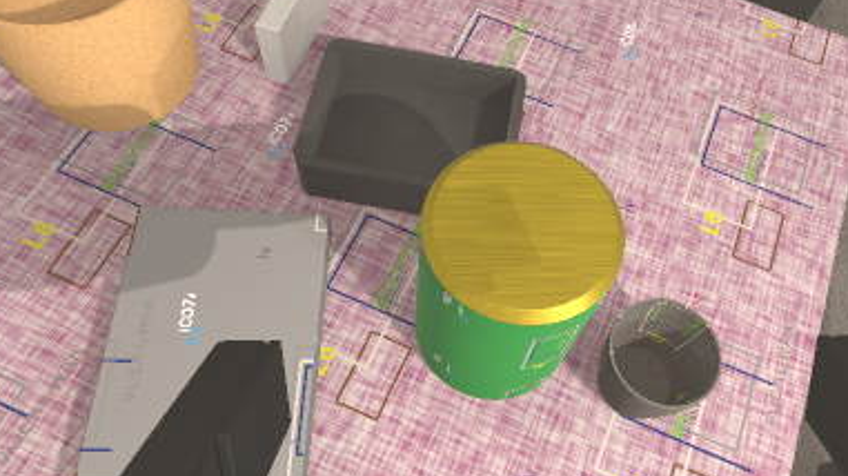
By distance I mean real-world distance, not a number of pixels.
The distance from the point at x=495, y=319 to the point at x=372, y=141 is 17.8 cm.
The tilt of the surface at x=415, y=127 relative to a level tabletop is 0°.
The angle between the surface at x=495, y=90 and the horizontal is 89°.
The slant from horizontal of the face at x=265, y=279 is 0°.
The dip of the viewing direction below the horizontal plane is 64°.
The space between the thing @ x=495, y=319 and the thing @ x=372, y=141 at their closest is 1.8 cm.
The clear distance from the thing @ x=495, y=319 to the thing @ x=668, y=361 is 1.2 cm.
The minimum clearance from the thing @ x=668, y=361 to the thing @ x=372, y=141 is 8.1 cm.
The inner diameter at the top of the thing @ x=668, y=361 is 4.6 cm.
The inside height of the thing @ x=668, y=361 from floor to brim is 4.6 cm.
